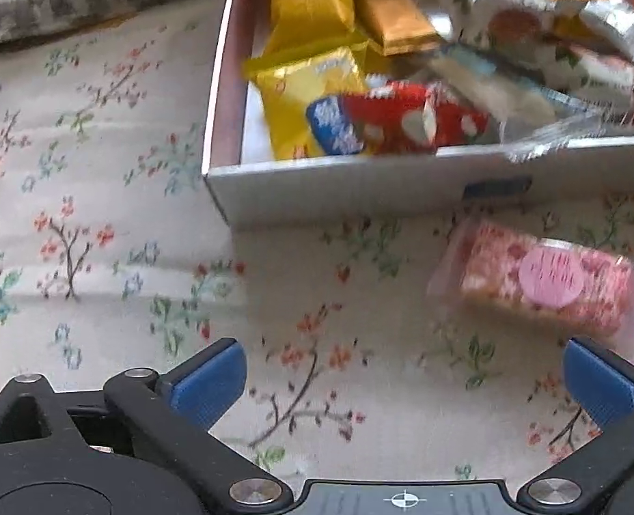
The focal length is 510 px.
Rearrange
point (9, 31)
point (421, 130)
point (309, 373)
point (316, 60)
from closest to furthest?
point (421, 130), point (309, 373), point (316, 60), point (9, 31)

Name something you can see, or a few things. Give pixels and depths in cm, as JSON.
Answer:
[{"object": "pink pack", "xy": [549, 281], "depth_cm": 18.8}, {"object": "box", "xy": [460, 185], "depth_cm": 21.4}]

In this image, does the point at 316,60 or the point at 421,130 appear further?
the point at 316,60

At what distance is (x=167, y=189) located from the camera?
0.26 m

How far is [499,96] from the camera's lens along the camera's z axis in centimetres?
20.6

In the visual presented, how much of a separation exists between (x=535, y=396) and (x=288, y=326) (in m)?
0.11

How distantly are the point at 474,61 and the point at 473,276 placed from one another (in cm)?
10.8

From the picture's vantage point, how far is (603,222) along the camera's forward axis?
0.732ft

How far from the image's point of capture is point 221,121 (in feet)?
0.76

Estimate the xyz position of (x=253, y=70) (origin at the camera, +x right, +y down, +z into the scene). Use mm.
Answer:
(-35, -95, 252)

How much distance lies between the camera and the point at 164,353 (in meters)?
0.22

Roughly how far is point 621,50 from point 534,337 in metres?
0.15

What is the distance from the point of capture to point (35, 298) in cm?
23.6

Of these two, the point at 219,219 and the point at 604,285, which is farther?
the point at 219,219

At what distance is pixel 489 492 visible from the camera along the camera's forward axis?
0.06m

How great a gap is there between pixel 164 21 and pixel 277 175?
0.20m

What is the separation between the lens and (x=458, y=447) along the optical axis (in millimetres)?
192

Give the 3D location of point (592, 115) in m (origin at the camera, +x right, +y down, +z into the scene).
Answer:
(0.119, -0.062, 0.193)
